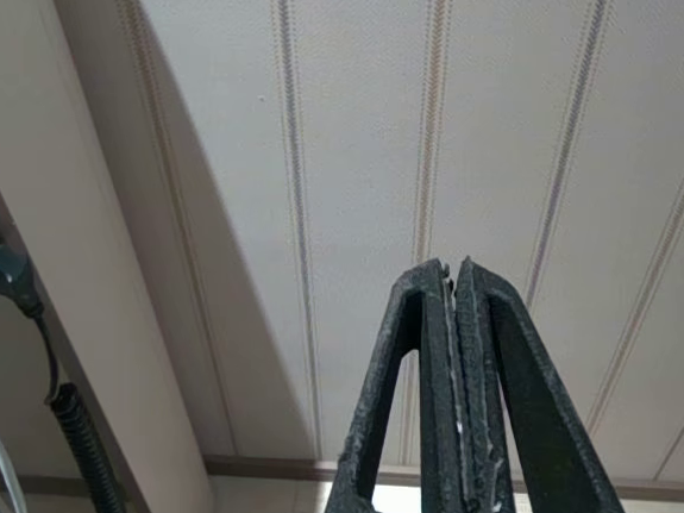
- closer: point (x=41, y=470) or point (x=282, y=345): point (x=282, y=345)
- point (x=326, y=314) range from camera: 884 mm
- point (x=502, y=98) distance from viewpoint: 635 mm
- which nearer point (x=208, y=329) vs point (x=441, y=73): point (x=441, y=73)
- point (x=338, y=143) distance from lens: 701 mm
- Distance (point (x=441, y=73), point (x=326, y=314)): 349 mm
